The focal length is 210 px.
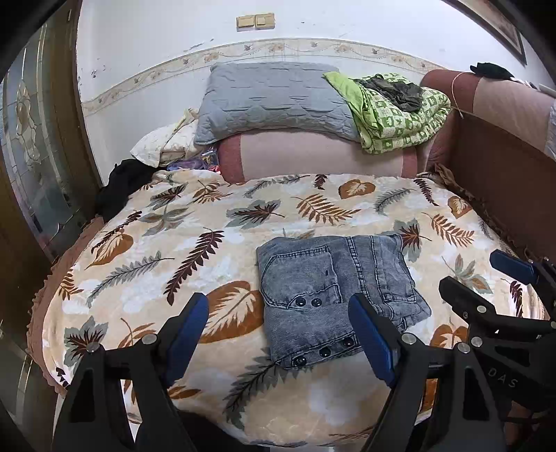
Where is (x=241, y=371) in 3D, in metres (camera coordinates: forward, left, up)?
(0.244, 0.048, -0.177)

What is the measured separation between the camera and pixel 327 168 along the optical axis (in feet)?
2.404

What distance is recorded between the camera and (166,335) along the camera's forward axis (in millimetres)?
79

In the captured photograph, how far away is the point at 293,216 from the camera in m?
0.536

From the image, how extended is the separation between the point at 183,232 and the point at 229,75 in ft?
2.174

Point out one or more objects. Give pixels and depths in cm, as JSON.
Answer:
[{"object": "pink bolster", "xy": [312, 156], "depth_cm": 71.6}]

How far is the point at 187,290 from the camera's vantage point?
1.170ft

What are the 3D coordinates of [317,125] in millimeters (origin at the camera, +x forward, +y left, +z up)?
(657, -141, 395)

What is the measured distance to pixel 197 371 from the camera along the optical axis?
240mm

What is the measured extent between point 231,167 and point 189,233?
1.178 ft

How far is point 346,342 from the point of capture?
24.4cm

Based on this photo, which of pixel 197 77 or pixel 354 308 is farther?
pixel 197 77

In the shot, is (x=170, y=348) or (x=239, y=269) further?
(x=239, y=269)

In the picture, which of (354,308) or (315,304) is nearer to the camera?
(354,308)

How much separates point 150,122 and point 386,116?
108.3cm

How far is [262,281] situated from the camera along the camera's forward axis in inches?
13.23

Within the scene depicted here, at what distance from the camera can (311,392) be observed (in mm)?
219

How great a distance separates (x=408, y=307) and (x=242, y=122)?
2.357 ft
